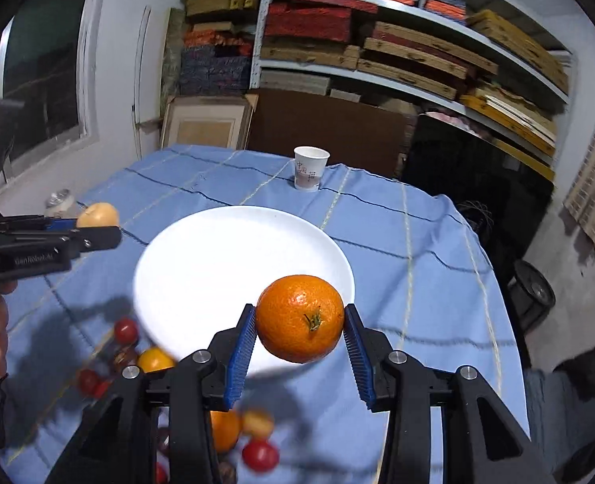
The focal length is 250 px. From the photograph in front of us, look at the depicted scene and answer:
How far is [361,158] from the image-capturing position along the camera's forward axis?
123.2 cm

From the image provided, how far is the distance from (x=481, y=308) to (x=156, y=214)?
562mm

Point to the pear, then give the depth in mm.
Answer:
(98, 215), 152 mm

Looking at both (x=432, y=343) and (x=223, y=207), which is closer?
(x=432, y=343)

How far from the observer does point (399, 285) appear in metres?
0.311

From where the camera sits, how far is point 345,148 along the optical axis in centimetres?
123.2

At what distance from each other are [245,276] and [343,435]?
0.215m

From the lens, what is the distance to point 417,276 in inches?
12.94

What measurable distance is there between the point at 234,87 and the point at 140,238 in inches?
52.86

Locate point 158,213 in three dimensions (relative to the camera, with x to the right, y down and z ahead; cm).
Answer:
(-25.1, -5.2, 39.2)

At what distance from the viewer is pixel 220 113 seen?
1243mm

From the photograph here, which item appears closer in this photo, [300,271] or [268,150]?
[300,271]

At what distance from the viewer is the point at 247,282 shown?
296mm

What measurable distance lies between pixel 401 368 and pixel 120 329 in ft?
0.843

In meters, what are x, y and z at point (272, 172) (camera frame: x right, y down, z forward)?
(-0.059, -0.166, 0.575)

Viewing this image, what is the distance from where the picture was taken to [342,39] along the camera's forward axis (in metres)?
0.871

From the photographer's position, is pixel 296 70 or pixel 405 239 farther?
pixel 296 70

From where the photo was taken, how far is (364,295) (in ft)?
1.018
